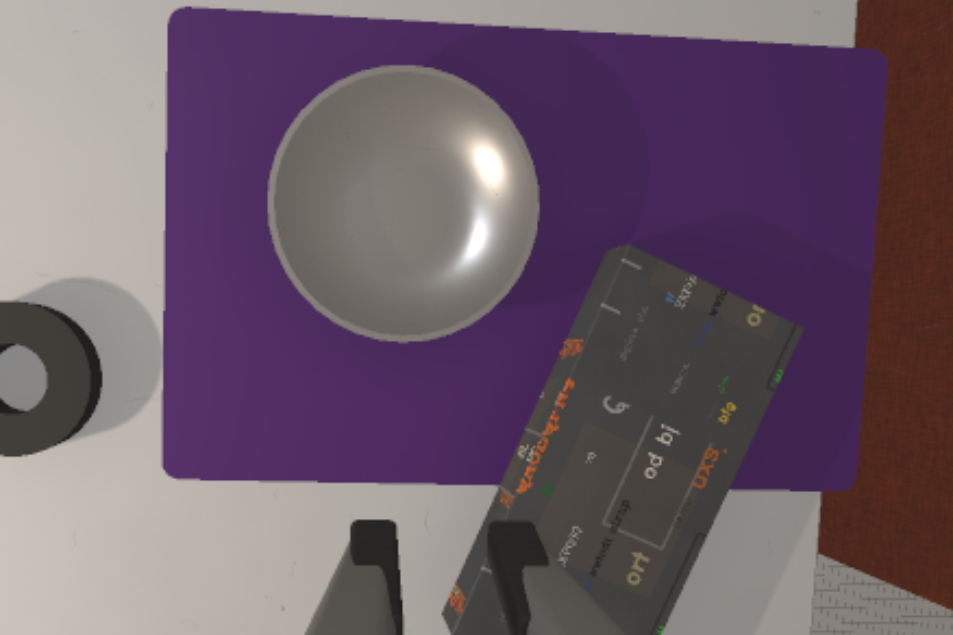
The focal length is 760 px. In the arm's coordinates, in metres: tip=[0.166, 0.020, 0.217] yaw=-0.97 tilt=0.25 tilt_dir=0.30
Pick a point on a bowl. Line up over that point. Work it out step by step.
Bowl: at (403, 203)
Spot straight below the gripper: (360, 412)
Offset right in the picture ≈ 0.021 m
Offset up in the picture ≈ 0.101 m
Picture right, in the arm's axes = (cos(yaw), sin(yaw)) = (cos(-0.97), sin(-0.97)) = (0.565, -0.825)
Picture up, in the arm's axes = (-sin(yaw), cos(yaw)) = (0.825, 0.565)
Move = offset right × picture right + offset up × picture up = 0.021 × (0.565, -0.825) + 0.101 × (0.825, 0.565) = (0.095, 0.040) m
Goal = tip + move = (0.166, 0.020) + (0.095, 0.040) = (0.261, 0.060) m
Length of the move = √(0.095² + 0.040²) = 0.103 m
Lined up before moving (within 0.02 m)? 0.103 ≥ 0.02, so no
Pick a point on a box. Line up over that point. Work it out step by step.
Box: at (632, 444)
Spot straight below the gripper: (360, 412)
Offset right in the picture ≈ 0.125 m
Offset up in the picture ≈ -0.013 m
Picture right, in the arm's axes = (cos(yaw), sin(yaw)) = (cos(-0.97), sin(-0.97)) = (0.565, -0.825)
Picture up, in the arm's axes = (-sin(yaw), cos(yaw)) = (0.825, 0.565)
Move = offset right × picture right + offset up × picture up = 0.125 × (0.565, -0.825) + (-0.013) × (0.825, 0.565) = (0.060, -0.110) m
Goal = tip + move = (0.166, 0.020) + (0.060, -0.110) = (0.226, -0.090) m
Length of the move = √(0.060² + (-0.110)²) = 0.125 m
Lined up before moving (within 0.02 m)? 0.125 ≥ 0.02, so no
